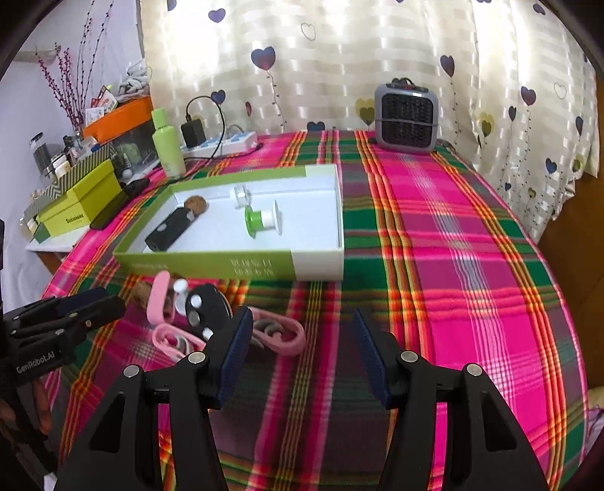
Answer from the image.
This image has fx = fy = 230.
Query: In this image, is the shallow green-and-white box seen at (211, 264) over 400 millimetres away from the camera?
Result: no
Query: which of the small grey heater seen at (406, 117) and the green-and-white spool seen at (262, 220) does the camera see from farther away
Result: the small grey heater
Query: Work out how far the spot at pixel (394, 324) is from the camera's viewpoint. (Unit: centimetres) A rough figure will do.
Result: 15 centimetres
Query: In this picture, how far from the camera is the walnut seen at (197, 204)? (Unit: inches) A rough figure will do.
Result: 10 inches
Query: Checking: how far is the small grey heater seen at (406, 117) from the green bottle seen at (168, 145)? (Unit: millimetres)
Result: 434 millimetres
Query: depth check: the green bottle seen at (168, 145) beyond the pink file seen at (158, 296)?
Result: yes
